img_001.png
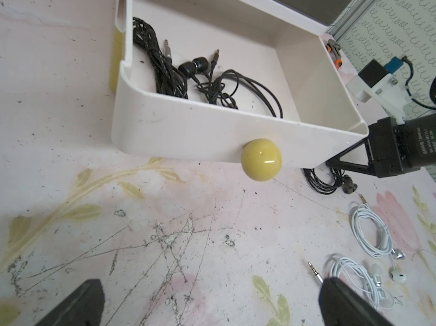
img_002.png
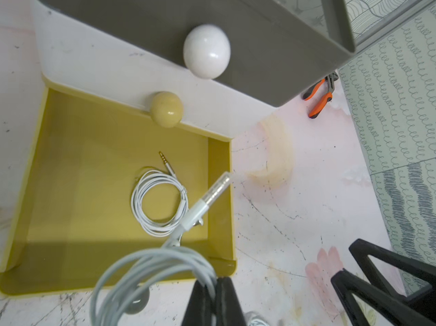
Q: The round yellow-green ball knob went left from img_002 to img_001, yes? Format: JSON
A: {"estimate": "no"}
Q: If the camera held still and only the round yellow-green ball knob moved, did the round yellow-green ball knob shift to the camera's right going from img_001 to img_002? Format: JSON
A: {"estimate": "no"}
